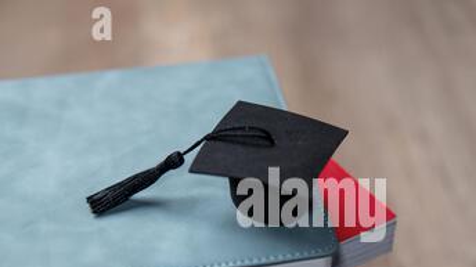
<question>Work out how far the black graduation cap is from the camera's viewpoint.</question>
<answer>approximately 0.493 m</answer>
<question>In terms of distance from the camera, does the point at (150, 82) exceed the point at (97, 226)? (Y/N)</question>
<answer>Y</answer>
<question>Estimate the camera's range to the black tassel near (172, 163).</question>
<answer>approximately 0.509 m</answer>
